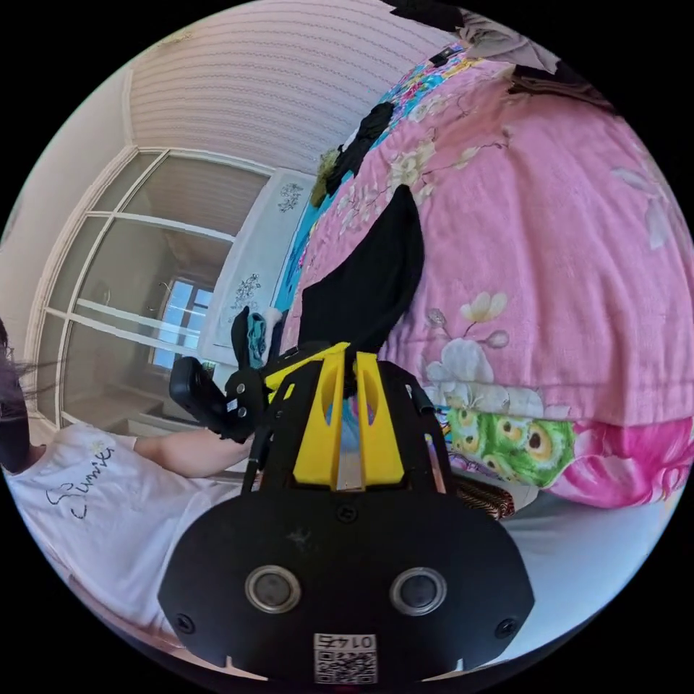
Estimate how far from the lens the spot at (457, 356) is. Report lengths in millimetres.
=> about 158 mm
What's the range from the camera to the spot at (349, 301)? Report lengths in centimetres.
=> about 36.4 cm
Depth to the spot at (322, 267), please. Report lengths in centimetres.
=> about 59.5 cm
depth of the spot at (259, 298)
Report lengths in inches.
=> about 52.2 in
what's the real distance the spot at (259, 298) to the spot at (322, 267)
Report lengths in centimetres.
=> about 91.4 cm
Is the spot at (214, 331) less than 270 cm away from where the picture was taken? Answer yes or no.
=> yes
